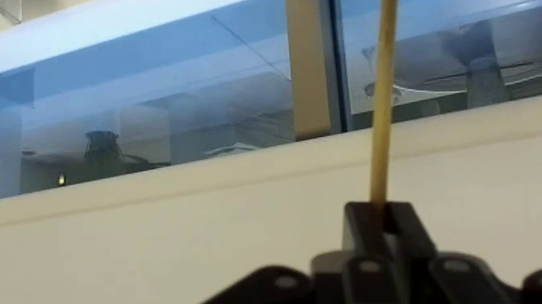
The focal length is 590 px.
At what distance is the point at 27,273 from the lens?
801 millimetres

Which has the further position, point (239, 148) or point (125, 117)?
point (125, 117)

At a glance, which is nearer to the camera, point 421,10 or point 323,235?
point 323,235

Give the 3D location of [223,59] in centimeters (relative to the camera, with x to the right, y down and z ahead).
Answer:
(-7.8, -15.1, 97.5)

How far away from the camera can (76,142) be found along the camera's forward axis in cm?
137.2

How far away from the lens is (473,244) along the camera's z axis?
578 millimetres

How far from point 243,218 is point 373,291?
57.4cm

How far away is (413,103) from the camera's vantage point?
1391mm

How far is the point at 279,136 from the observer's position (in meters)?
1.104

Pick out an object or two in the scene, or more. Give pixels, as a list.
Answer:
- thin wooden stirrer (385, 64)

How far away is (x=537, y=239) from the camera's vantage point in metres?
0.557

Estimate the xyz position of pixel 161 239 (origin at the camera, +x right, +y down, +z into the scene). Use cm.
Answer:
(-13.6, 10.8, 72.6)

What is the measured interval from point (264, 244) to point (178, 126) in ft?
2.101

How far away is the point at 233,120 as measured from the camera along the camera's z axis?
1.172 m

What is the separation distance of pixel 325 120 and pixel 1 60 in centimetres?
50.2

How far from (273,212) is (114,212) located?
0.225 meters

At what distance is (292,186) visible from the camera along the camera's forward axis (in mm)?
668

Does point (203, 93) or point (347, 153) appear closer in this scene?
point (347, 153)
